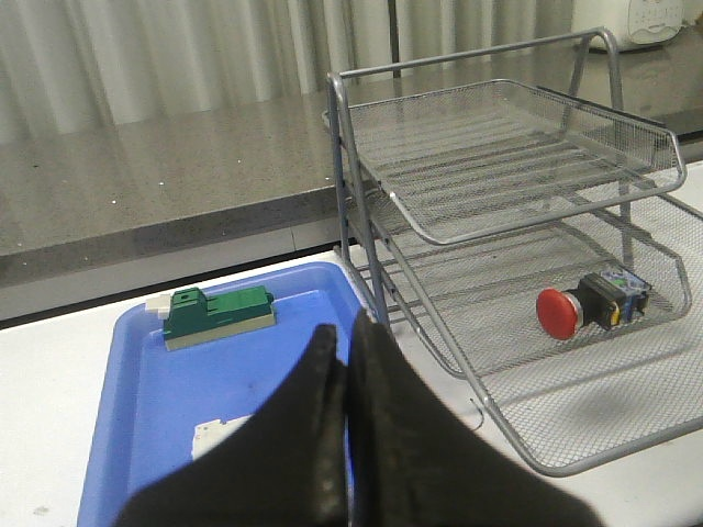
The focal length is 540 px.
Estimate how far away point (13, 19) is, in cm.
109.6
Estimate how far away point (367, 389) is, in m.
0.091
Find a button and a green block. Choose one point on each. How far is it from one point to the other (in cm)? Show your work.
Button: pixel (592, 304), depth ≈ 39.1 cm
Green block: pixel (221, 313), depth ≈ 58.8 cm
Difference in the image plane ≈ 31.8 cm
Depth difference = 58.8 − 39.1 = 19.7 cm
Distance = √(difference in the image plane² + depth difference²) = √(31.8² + 19.7²) = 37.4 cm
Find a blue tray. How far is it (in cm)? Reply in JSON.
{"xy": [144, 417], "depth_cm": 50.4}
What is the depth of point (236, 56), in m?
1.253
